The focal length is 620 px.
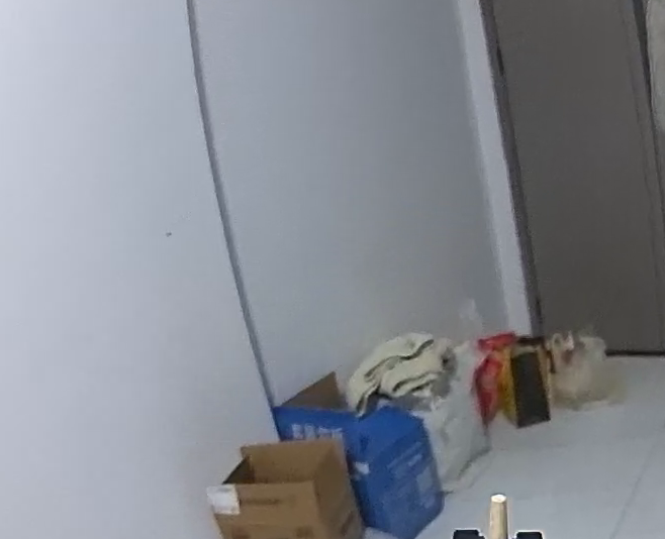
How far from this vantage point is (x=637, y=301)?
227.6cm

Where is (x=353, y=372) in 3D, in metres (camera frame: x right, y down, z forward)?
(0.057, 0.291, 1.751)

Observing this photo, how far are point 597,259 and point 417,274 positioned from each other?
0.83 metres

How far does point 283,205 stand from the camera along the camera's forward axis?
5.274 ft

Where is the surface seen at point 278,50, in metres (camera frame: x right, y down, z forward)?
(-0.170, -0.590, 1.619)

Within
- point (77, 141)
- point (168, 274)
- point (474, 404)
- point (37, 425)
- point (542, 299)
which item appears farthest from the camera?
point (542, 299)

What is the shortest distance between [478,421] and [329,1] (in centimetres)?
133.8

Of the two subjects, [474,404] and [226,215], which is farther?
[474,404]

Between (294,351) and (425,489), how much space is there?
48.0 centimetres

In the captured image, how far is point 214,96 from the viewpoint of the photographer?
1.45 meters

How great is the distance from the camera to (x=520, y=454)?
5.616 ft

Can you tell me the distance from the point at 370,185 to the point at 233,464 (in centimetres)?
93.6

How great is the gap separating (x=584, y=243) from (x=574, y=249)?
0.05 meters

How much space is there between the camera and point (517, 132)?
2.46m

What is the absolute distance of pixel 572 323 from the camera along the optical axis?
97.73 inches

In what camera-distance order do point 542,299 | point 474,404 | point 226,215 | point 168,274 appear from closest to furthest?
point 168,274 < point 226,215 < point 474,404 < point 542,299

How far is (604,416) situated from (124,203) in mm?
1538

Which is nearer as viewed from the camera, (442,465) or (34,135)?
(34,135)

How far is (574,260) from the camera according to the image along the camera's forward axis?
2.42 m

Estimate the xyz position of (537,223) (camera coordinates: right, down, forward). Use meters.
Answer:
(0.837, -0.204, 2.492)

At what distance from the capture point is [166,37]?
133.0 centimetres

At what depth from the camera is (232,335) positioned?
1428 mm

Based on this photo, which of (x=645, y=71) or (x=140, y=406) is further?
(x=645, y=71)
